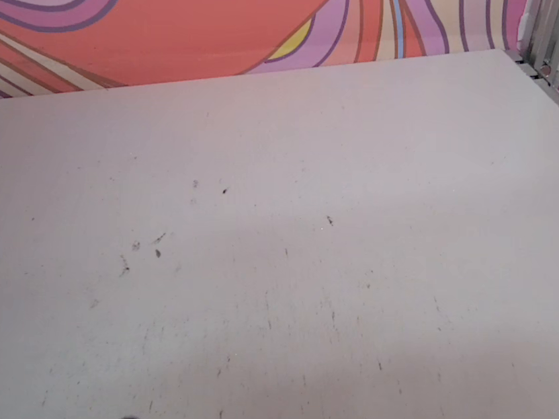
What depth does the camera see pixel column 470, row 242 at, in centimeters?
approximately 24 cm
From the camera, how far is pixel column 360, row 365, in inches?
approximately 8 in
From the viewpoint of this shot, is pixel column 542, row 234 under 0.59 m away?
yes
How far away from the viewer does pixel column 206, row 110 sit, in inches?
approximately 14 in
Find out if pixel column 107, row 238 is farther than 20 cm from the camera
yes
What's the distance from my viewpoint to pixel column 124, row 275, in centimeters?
approximately 26 cm
